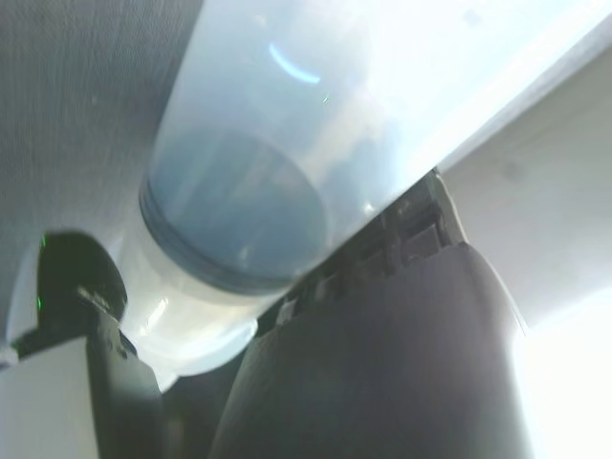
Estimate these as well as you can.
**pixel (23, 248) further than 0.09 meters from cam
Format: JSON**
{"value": true}

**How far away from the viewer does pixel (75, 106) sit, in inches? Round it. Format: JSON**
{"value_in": 4}

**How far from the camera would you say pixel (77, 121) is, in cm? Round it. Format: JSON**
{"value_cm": 11}

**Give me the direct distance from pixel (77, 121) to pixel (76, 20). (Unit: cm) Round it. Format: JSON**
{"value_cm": 3}

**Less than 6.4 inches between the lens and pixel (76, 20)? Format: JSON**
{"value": true}

